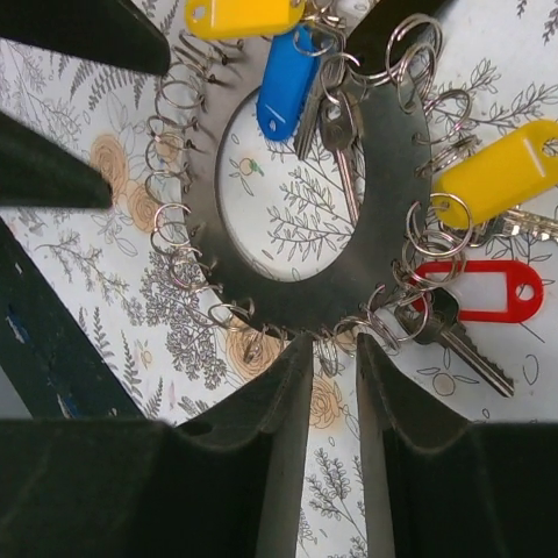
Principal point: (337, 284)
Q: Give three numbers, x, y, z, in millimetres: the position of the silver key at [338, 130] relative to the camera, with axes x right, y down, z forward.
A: (1, -61, 180)
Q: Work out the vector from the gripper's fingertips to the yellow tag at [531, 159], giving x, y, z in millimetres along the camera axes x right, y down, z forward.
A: (63, -59, -4)
